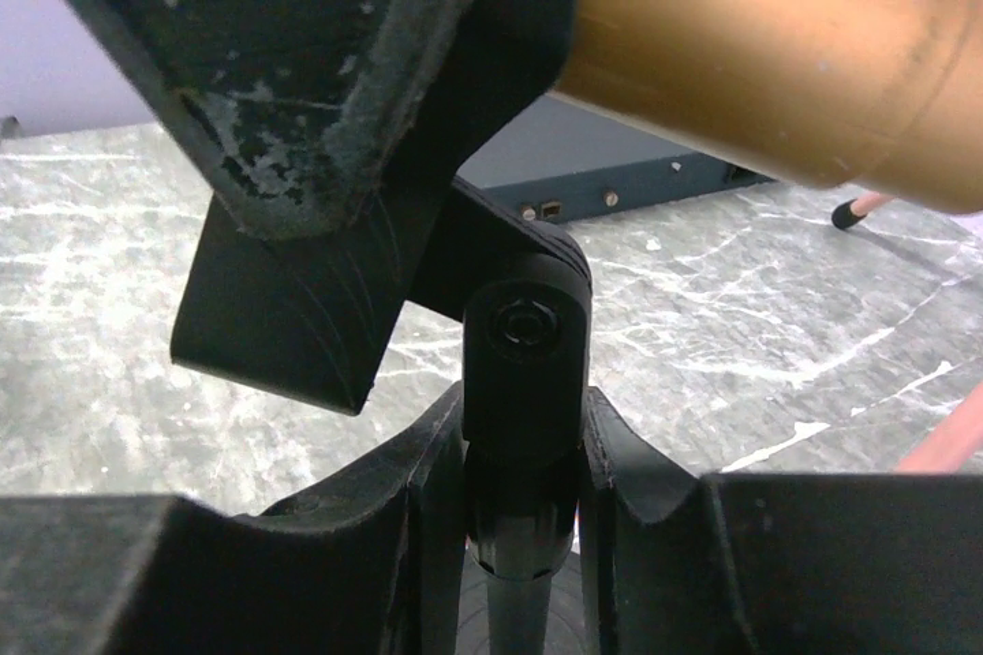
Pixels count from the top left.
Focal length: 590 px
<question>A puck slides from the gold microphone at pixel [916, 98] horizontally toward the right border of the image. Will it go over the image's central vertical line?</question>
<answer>no</answer>
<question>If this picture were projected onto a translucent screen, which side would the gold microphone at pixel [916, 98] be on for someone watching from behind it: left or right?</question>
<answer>left</answer>
